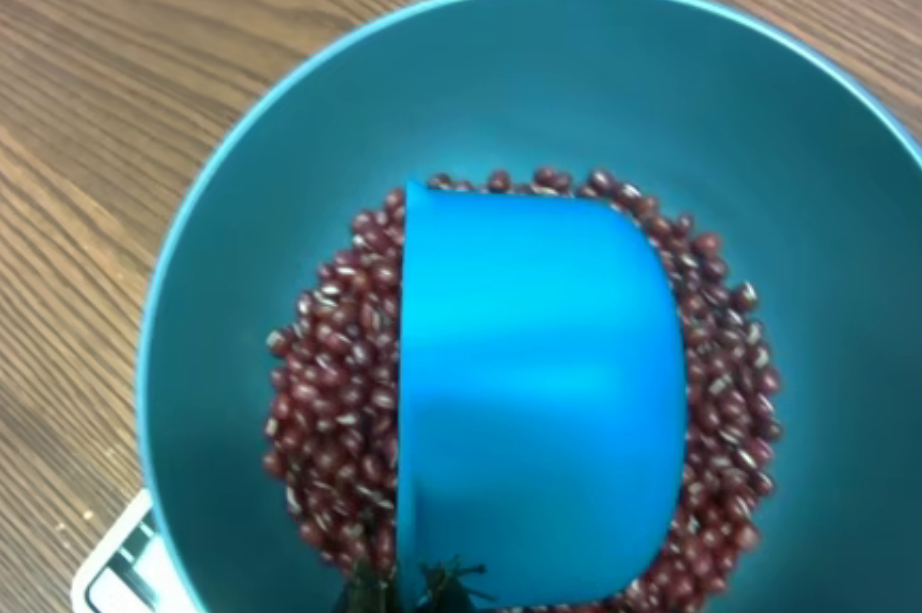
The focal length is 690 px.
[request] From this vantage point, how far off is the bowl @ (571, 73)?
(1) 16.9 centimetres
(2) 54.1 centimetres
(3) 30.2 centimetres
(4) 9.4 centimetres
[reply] 1
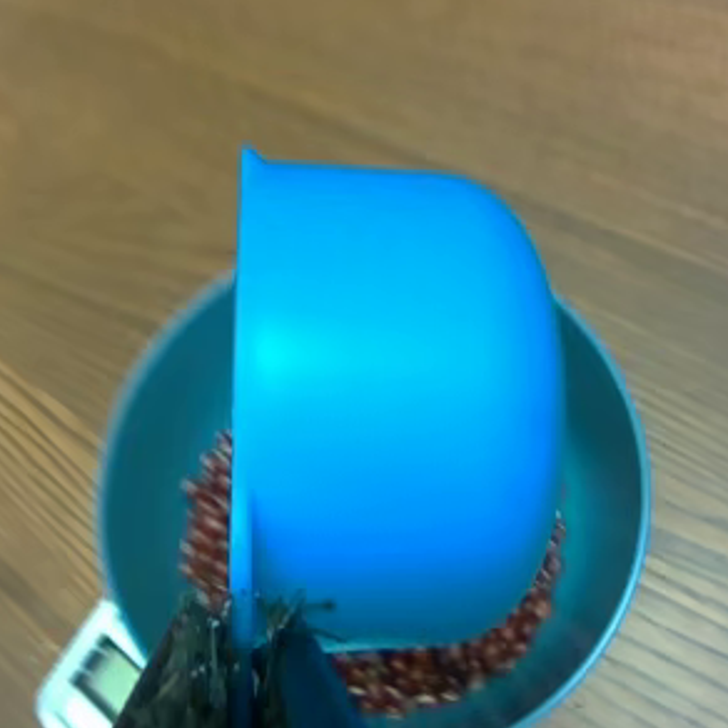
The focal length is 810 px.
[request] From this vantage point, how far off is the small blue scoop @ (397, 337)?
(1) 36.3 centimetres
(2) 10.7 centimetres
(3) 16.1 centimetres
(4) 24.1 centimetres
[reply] 2
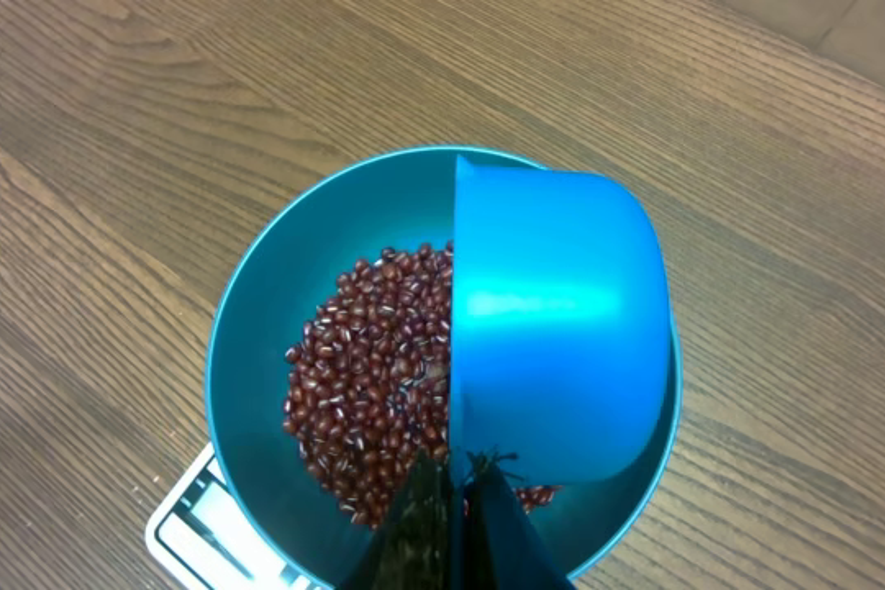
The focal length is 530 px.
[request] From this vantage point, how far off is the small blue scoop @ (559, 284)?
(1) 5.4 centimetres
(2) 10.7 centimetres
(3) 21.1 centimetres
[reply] 2
